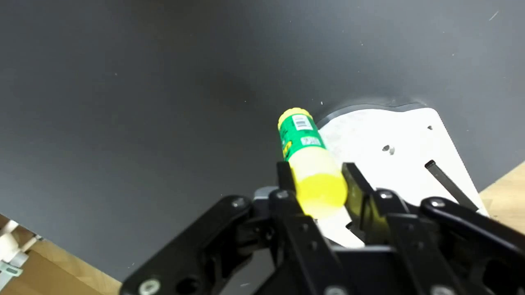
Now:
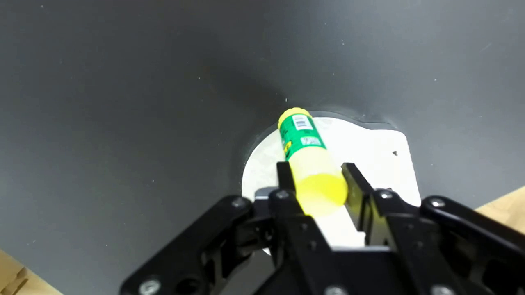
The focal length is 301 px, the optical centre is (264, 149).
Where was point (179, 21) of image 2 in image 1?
[220, 57]
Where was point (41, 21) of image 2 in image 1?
[113, 83]
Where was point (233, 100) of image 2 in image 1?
[275, 112]
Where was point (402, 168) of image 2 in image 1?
[439, 141]
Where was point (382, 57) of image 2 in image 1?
[399, 46]
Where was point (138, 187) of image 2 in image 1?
[208, 201]
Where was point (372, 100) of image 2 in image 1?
[398, 86]
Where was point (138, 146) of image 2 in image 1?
[203, 167]
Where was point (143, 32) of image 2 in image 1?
[192, 73]
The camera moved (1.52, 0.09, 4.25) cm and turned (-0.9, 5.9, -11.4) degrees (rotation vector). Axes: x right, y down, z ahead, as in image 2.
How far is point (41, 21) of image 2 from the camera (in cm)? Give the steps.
In image 1: (113, 83)
Lens distortion: small
Corrected for the turn = (113, 83) rotated by (0.9, -5.9, 11.4) degrees = (89, 41)
Shift in x = 89 − 41 = 48 px
Pixels from centre = 89 − 264 = -175 px
Depth = (focal length × move right − pixels from centre × move ahead) / shift = (301 × 1.52 − (-175) × 4.25) / 48 = (457.52 − (-743.75)) / 48 = 1201.27 / 48 = 25.0 cm
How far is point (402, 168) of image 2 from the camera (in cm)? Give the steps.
In image 1: (439, 141)
Lens distortion: small
Corrected for the turn = (439, 141) rotated by (0.9, -5.9, 11.4) degrees = (399, 167)
Shift in x = 399 − 402 = -3 px, too small to triangulate
Estimated depth ≈ 28.8 cm
